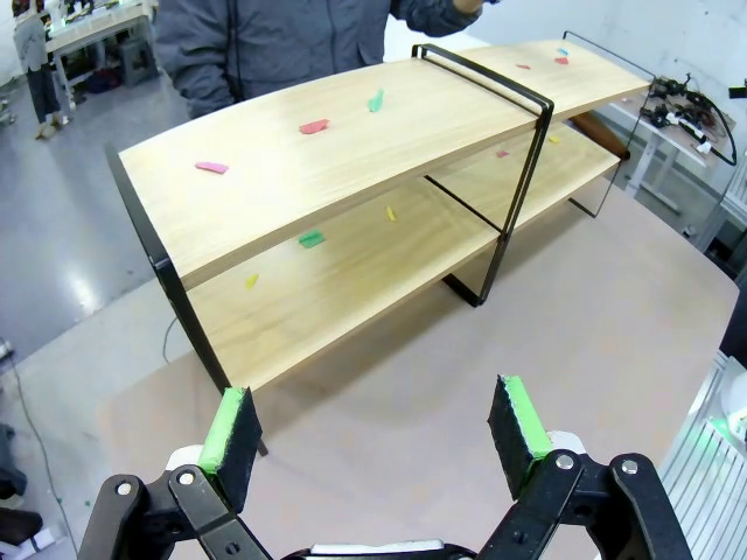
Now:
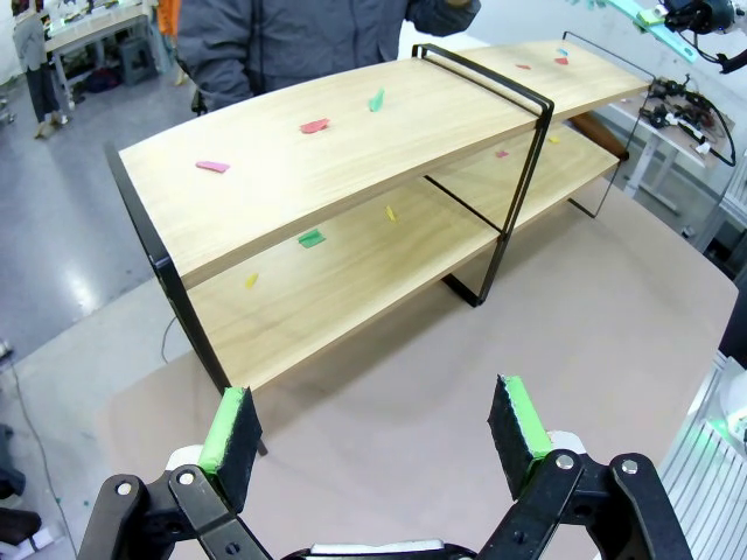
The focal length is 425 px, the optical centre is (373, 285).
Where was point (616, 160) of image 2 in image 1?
[617, 159]
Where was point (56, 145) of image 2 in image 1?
[57, 145]
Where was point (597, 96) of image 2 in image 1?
[597, 95]
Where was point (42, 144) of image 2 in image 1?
[43, 144]
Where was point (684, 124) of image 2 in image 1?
[685, 123]
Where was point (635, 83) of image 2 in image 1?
[636, 82]
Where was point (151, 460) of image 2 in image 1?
[151, 460]
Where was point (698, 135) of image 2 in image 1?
[699, 135]
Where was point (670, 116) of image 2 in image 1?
[671, 115]
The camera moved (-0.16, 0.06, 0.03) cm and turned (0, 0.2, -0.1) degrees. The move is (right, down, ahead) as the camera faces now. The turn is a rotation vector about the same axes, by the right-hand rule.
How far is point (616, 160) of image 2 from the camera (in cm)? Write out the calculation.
Same point in image 1: (617, 159)
Lens distortion: too large to triangulate
Depth ≈ 72.7 cm
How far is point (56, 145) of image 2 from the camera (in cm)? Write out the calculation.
Same point in image 1: (57, 145)
Lens distortion: too large to triangulate
Depth ≈ 245.3 cm
